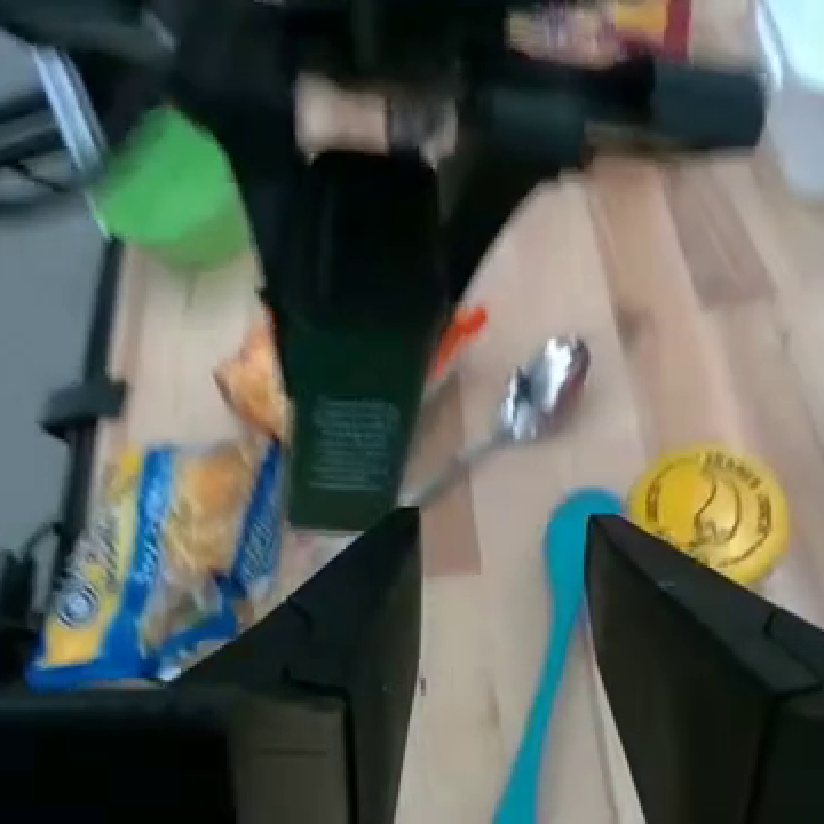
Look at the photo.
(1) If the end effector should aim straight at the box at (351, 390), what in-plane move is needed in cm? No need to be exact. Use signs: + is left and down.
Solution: [+3, -1]
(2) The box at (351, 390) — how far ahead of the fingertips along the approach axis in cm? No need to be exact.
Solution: 5
